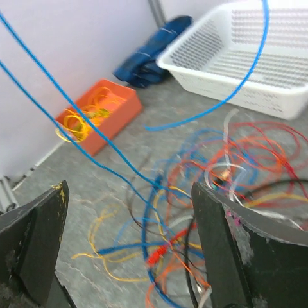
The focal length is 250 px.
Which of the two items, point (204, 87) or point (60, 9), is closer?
point (204, 87)

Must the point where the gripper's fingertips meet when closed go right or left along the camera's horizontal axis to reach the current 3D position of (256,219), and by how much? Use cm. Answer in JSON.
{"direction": "right", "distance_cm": 5.1}

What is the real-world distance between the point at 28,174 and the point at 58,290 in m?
0.390

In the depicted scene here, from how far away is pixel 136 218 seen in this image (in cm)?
47.5

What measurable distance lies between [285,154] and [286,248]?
435mm

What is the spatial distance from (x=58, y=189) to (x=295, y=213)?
37.0cm

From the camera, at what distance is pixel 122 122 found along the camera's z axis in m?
0.649

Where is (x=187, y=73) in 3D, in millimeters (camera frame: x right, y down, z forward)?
(68, -168, 531)

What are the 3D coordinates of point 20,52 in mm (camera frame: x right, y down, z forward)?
(-355, -271, 635)

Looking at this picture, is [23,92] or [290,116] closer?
[290,116]

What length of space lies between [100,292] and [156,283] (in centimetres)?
9.9

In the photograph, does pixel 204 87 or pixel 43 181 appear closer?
pixel 204 87

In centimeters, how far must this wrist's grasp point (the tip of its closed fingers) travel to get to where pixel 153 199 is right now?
34.7

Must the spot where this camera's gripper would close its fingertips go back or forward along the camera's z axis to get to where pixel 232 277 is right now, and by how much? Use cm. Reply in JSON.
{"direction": "back", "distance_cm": 5.5}

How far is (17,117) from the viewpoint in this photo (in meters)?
0.692

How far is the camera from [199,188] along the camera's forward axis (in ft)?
0.448

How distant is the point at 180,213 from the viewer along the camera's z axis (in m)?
0.448

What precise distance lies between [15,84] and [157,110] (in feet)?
1.298

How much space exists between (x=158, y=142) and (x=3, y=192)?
0.469m

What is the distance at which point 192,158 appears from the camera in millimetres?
517

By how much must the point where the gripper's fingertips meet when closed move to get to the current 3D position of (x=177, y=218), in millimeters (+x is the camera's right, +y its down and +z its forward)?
(55, 92, 297)

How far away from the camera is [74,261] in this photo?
0.463 metres

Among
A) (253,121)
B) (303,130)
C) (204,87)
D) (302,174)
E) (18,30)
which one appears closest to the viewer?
(302,174)

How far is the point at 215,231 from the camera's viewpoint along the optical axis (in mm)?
110

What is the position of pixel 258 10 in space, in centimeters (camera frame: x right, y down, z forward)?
(24.3, -33.5, 60.3)

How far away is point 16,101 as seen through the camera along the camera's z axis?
26.56 inches

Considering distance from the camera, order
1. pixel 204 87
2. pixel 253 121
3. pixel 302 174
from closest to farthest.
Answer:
pixel 302 174 → pixel 253 121 → pixel 204 87
